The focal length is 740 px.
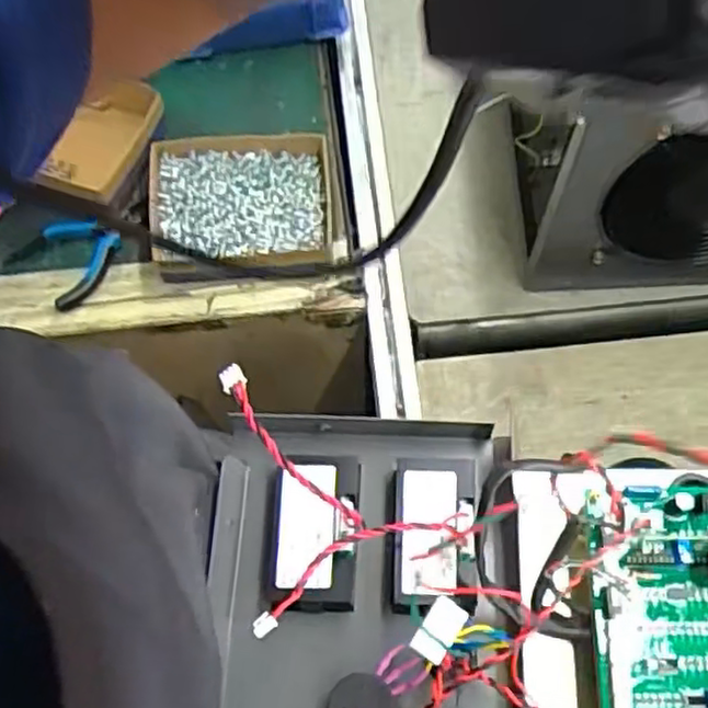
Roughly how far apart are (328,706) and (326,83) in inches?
29.90

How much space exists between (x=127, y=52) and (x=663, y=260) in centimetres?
61.0

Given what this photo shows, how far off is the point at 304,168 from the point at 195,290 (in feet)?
0.556

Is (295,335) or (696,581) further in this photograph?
(295,335)

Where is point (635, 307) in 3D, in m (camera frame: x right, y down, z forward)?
(0.295, -0.047, 0.773)

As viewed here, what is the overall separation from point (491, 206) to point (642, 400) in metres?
0.276

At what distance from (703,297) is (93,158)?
2.153ft

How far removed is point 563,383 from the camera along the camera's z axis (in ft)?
2.367

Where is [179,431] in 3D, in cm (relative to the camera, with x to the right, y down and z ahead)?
(-8.6, 3.9, 37.1)

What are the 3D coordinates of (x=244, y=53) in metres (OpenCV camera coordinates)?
(-0.121, -0.338, 0.907)

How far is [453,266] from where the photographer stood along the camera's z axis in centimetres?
78.5

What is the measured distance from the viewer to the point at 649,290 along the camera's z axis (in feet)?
2.516

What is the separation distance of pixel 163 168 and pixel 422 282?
28.5 cm

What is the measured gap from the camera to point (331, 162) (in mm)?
811

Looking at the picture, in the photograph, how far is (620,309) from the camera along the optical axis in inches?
30.32

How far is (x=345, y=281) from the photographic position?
0.763m

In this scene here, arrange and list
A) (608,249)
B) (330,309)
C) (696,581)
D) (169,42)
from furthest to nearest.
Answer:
(330,309)
(608,249)
(696,581)
(169,42)

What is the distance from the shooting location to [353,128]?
2.993ft

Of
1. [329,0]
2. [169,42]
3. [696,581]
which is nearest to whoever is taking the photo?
[169,42]

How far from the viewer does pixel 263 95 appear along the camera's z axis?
2.905 feet

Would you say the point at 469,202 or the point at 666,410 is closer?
the point at 666,410

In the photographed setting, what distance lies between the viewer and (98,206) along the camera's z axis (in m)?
0.800

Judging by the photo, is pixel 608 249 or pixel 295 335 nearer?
pixel 608 249
